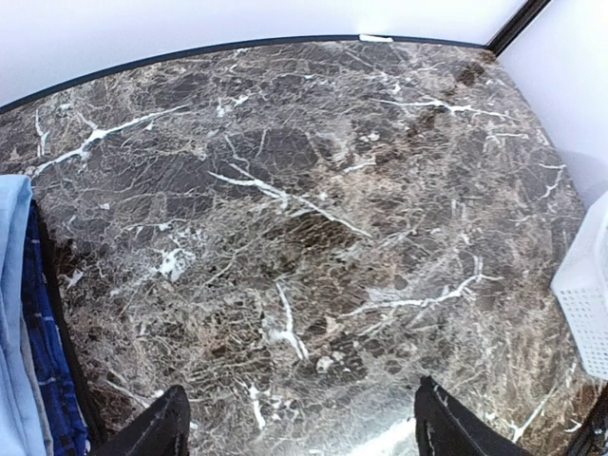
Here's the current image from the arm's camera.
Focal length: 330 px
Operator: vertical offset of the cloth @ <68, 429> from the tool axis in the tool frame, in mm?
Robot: down 100
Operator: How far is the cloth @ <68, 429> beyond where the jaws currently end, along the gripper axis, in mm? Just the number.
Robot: 22
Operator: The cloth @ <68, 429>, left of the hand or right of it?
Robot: left
